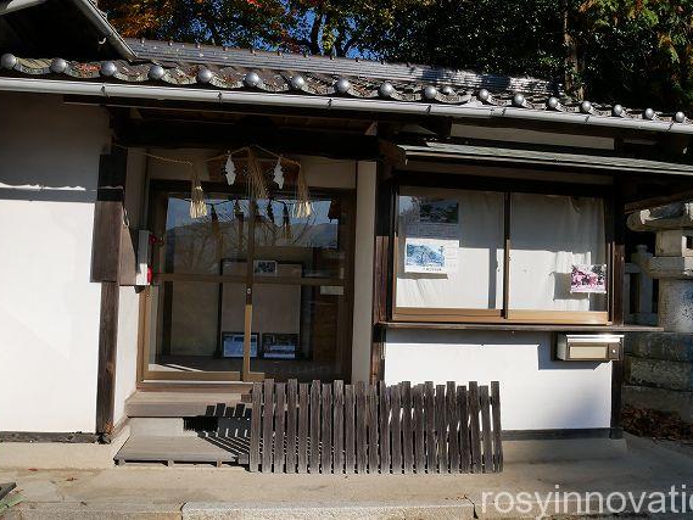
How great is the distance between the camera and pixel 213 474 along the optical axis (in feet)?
15.5

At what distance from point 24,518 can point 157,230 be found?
3.35m

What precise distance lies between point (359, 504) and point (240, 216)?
3.63 metres

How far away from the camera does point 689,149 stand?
11.8 metres

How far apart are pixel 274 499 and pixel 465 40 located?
9994 mm

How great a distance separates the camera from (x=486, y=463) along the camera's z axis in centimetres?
494

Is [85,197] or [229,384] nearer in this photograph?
[85,197]

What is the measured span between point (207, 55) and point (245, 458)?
188 inches

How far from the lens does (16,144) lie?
480 cm

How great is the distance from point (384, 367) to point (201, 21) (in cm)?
1237

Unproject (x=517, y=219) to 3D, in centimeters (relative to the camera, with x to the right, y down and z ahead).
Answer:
(183, -43, 574)

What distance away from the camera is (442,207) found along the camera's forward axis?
5.62 m

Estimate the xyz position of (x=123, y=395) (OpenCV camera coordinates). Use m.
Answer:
(-2.26, 1.37, 5.36)

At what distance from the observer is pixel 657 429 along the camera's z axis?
23.3ft

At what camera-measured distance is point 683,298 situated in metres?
8.00

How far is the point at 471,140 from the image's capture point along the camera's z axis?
556 cm

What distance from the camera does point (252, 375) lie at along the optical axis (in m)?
6.36

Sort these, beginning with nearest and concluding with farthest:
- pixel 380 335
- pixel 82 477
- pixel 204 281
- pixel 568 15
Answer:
pixel 82 477
pixel 380 335
pixel 204 281
pixel 568 15

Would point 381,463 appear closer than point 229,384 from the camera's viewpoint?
Yes

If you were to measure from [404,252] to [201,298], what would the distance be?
9.05 ft

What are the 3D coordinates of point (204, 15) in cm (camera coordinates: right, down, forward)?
(-376, -646, 1401)

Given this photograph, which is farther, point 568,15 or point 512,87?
point 568,15

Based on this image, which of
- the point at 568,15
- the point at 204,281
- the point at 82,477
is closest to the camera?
the point at 82,477
